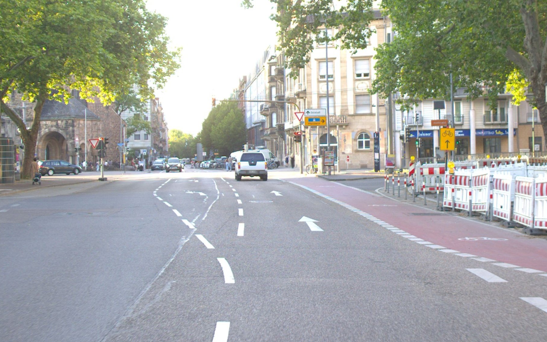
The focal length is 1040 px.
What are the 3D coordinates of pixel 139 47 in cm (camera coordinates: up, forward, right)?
(752, 6358, -821)

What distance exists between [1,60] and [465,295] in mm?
45587

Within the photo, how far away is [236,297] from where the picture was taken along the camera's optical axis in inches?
448

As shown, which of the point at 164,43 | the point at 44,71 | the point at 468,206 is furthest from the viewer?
the point at 164,43

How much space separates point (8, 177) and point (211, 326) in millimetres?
52614

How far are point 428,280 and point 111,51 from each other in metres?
43.6

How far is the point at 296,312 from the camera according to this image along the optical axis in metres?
10.3

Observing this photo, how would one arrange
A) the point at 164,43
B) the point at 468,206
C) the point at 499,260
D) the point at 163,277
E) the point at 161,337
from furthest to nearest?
the point at 164,43, the point at 468,206, the point at 499,260, the point at 163,277, the point at 161,337

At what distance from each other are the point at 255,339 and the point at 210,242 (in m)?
9.53

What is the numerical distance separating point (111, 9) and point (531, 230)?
34723 mm

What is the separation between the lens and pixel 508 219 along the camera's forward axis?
24.1 metres

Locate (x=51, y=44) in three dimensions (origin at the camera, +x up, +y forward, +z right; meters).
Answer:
(7.32, 60.65, -12.96)

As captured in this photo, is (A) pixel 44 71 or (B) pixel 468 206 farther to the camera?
(A) pixel 44 71

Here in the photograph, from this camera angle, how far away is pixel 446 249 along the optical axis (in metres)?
17.5

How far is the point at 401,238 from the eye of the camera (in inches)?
773

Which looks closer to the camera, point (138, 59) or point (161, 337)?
point (161, 337)

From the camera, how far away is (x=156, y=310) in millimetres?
10353

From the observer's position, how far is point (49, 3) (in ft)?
172

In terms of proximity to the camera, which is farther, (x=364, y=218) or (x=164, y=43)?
(x=164, y=43)

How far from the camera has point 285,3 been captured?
122 feet

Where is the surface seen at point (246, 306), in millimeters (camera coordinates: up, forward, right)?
(-1382, 10632, -276)

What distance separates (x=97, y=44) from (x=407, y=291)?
41625 millimetres

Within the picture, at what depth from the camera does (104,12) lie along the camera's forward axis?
51747mm
